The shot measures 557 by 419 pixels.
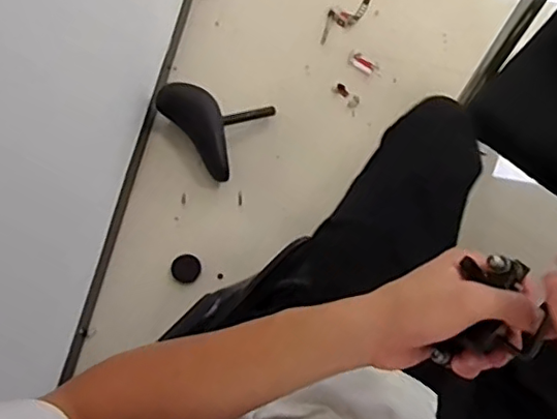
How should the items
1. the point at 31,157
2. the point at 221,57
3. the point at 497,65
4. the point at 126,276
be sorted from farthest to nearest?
the point at 221,57 > the point at 126,276 > the point at 31,157 > the point at 497,65

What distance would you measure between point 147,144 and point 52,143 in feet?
0.82

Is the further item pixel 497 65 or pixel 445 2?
pixel 445 2

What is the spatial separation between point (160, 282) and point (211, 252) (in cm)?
11.2

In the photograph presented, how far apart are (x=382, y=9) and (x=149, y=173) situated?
2.233 feet

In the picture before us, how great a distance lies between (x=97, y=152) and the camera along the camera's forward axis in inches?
42.55

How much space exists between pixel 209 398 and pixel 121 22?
2.673ft

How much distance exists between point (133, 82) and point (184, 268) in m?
0.36

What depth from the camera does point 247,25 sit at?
1417 millimetres

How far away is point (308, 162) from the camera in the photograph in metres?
1.25

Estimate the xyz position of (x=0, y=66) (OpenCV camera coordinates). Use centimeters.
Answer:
(-42.0, -21.5, 91.7)

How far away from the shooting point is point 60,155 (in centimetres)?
105.5

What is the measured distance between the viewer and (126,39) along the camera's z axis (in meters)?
1.05

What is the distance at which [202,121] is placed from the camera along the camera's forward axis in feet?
3.85

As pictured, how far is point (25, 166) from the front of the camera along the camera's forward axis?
3.379 ft

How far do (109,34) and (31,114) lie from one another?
185 mm

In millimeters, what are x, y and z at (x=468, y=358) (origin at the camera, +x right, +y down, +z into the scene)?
(126, 99, 404)

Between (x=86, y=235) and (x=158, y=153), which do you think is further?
(x=158, y=153)

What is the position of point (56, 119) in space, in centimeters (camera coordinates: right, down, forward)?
(-37.7, -15.3, 103.0)

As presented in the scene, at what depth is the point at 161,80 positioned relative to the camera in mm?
1296

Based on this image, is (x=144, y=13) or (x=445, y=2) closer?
(x=144, y=13)

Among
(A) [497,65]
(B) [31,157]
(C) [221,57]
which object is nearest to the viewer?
(A) [497,65]

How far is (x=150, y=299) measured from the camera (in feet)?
3.78
